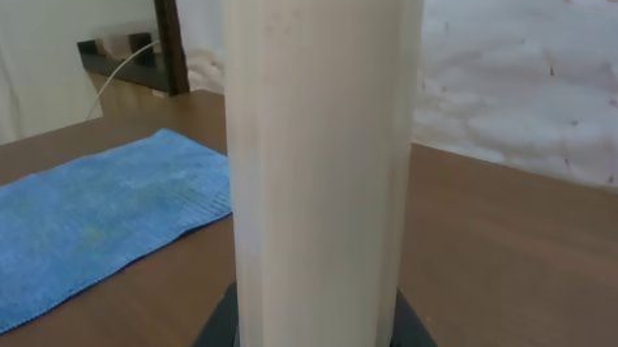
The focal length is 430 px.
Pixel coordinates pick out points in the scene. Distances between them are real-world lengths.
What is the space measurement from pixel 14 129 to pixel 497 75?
1411mm

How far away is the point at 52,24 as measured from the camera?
132.8 cm

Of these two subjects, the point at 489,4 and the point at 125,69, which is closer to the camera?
the point at 489,4

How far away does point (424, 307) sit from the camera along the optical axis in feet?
1.023

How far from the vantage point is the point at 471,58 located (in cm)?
48.1

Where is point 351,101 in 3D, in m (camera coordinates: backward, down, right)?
(-0.051, -0.009, 0.005)

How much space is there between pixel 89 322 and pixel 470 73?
1.476 ft

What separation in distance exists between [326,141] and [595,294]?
339mm

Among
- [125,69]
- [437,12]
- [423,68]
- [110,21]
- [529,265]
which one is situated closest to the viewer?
[529,265]

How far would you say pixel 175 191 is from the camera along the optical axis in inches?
19.71

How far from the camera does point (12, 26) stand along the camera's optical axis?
4.105ft

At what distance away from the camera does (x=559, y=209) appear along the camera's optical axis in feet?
1.330

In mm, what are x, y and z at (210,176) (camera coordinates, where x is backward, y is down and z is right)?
(-524, 4, -120)

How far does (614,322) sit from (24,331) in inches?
16.40

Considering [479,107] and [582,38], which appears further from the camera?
[479,107]

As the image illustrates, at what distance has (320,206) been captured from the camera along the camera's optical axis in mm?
54

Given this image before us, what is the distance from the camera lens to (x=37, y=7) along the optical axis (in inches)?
50.57

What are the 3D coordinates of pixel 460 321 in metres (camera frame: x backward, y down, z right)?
(-0.297, 0.102, 0.105)

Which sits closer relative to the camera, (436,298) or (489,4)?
(436,298)

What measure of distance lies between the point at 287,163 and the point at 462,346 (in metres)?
0.271

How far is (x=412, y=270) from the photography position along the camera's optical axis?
34.7 centimetres

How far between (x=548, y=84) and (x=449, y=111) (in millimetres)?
118

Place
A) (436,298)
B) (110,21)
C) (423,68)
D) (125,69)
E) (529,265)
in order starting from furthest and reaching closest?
(110,21) > (125,69) > (423,68) > (529,265) > (436,298)
